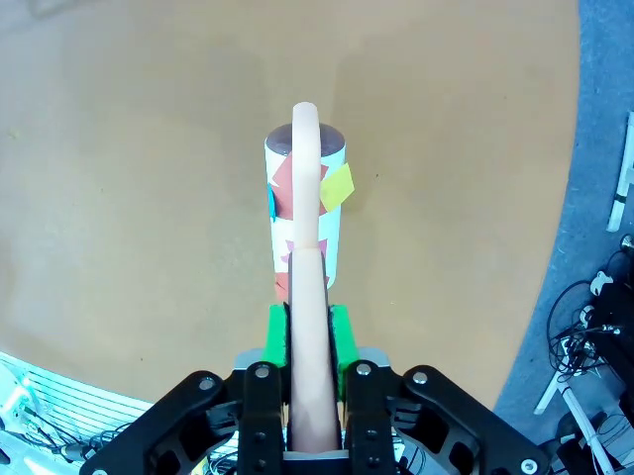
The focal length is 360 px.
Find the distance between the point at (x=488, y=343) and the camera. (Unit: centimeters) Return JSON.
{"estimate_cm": 36.7}
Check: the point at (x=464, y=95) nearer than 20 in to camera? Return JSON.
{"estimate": true}
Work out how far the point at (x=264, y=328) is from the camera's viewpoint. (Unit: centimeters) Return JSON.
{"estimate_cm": 37.3}
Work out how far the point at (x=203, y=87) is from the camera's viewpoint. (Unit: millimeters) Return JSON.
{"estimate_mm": 287}
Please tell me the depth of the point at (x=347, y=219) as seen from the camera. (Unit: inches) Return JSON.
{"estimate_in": 12.7}
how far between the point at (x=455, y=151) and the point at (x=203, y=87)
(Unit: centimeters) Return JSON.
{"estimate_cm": 23.0}
